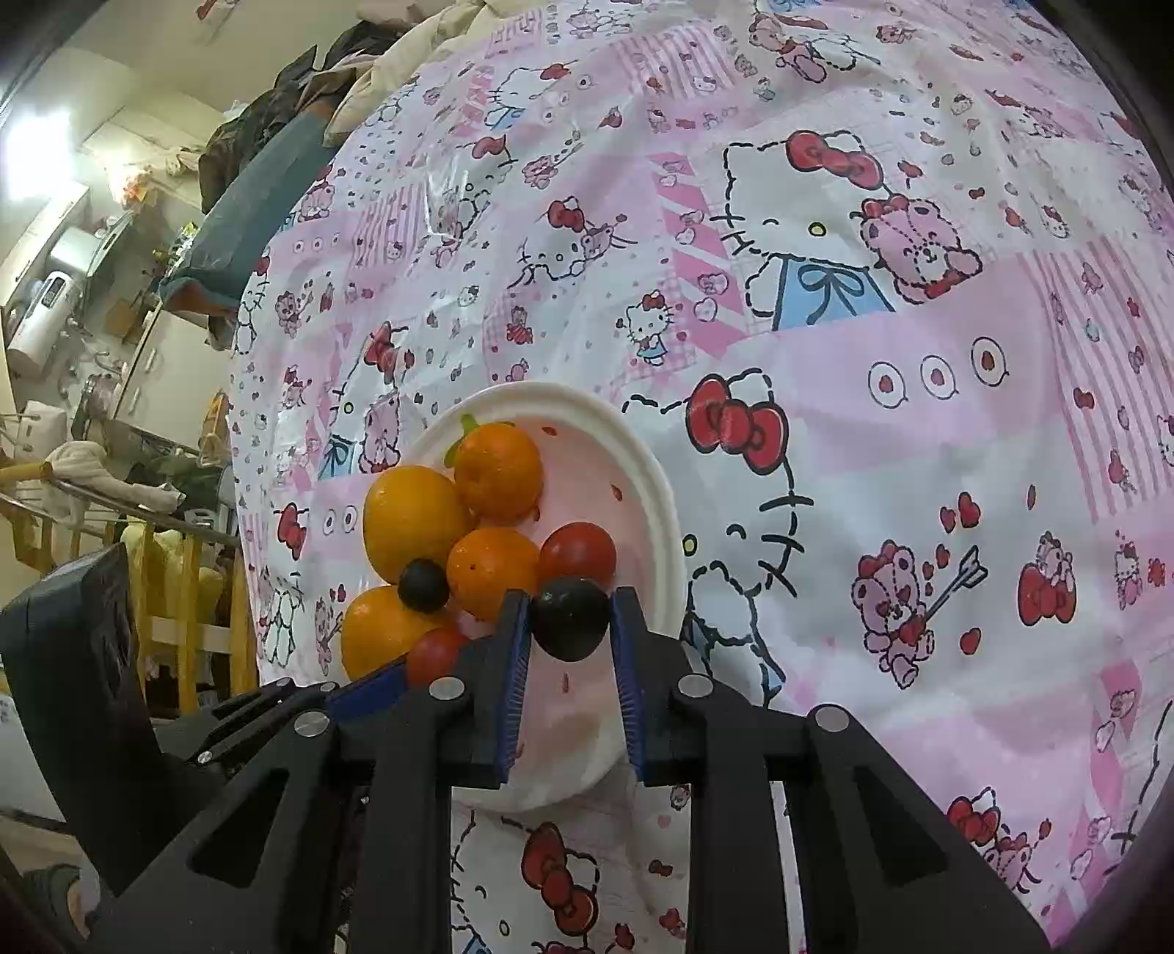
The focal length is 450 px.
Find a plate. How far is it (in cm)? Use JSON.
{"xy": [654, 470], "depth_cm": 15.8}
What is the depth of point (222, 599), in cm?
141.6
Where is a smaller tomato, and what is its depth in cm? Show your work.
Position in the image: (578, 555)
Opposite edges: (540, 550), (616, 557)
Size in the image = sqrt((616 - 540)**2 + (557 - 550)**2) = 76 px
Physical size ~ 3.0 cm
Distance = focal length * physical size / size in the image = 450 * 3.0 / 76 = 17.8 cm
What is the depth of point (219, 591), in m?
1.405
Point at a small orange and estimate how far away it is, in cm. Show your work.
Position in the image: (492, 573)
Opposite edges: (453, 598), (530, 541)
Size in the image = sqrt((530 - 453)**2 + (598 - 541)**2) = 96 px
Physical size ~ 4.1 cm
Distance = focal length * physical size / size in the image = 450 * 4.1 / 96 = 19.2 cm
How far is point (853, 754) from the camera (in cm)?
5.5
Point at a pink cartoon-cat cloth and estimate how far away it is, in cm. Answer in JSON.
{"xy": [881, 368], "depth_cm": 12.9}
